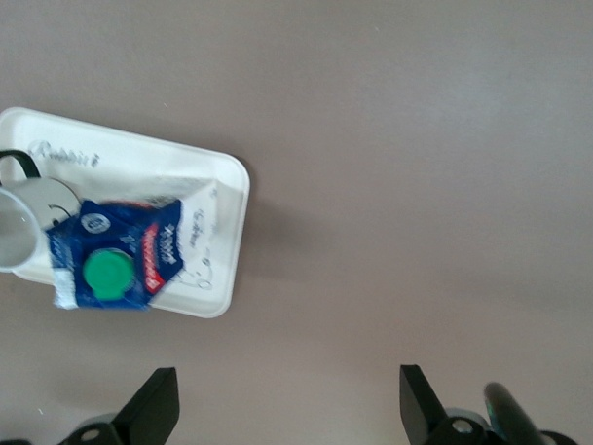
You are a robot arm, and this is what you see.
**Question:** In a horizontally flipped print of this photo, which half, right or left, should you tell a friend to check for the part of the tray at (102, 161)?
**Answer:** right

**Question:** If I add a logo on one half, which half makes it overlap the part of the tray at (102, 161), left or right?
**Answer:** left

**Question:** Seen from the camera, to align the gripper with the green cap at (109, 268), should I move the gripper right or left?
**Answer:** left

